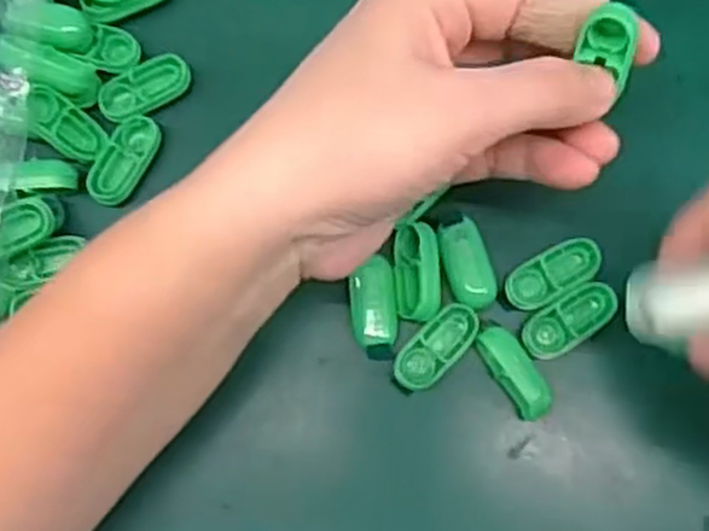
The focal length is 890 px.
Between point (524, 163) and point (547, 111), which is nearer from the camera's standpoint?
point (547, 111)

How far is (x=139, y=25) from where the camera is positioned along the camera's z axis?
1.079ft

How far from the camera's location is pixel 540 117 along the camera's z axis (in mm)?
235

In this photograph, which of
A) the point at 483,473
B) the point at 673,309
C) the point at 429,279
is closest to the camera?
the point at 673,309

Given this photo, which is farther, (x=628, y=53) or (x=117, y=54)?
(x=117, y=54)

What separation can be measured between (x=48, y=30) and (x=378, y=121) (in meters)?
0.15

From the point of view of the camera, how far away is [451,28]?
0.813ft

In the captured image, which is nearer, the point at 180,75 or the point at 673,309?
the point at 673,309

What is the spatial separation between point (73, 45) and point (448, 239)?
0.15 metres

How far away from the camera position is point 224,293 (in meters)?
0.23

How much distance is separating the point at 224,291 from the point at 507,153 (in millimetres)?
98

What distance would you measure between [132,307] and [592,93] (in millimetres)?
137

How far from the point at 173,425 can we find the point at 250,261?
0.06 meters

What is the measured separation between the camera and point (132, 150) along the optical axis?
1.035ft

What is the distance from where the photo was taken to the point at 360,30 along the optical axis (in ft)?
0.78

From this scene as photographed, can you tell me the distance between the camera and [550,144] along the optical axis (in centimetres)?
26.3

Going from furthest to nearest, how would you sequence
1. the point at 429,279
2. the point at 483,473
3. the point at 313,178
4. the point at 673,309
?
the point at 483,473, the point at 429,279, the point at 673,309, the point at 313,178

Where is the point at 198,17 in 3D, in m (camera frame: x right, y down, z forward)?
(-0.059, -0.093, 0.334)

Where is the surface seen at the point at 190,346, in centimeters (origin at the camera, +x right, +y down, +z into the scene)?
(-4.4, 2.2, 23.8)

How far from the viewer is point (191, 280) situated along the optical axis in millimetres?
227

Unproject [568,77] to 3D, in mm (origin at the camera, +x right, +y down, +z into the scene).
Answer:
(58, -51, 241)

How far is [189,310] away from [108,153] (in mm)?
109

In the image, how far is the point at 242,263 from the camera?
0.23 m
